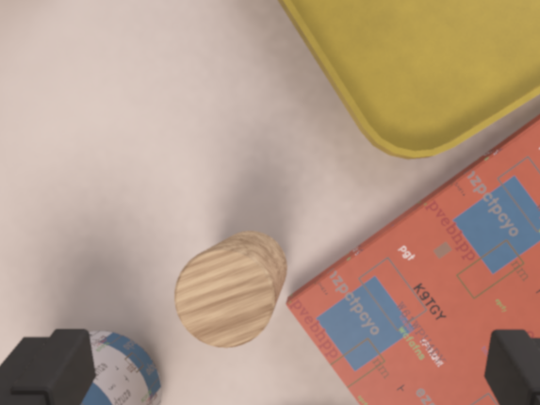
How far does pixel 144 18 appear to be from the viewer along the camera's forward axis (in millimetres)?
273

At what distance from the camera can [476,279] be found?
24.2cm

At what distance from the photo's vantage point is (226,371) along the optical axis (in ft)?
0.900

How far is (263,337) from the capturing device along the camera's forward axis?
0.272 metres

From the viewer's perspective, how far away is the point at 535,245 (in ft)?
0.785

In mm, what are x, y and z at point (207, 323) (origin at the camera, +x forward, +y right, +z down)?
(197, -24, 47)

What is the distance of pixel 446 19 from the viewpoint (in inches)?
10.03

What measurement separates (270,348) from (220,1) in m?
0.187

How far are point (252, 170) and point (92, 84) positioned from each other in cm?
9.8

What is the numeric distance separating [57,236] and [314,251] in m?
0.141

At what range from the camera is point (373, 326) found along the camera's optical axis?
24.8 cm

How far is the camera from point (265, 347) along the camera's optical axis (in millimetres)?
272

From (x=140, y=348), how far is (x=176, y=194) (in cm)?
8.4

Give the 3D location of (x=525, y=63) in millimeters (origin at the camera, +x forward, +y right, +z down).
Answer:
(251, 130, -71)
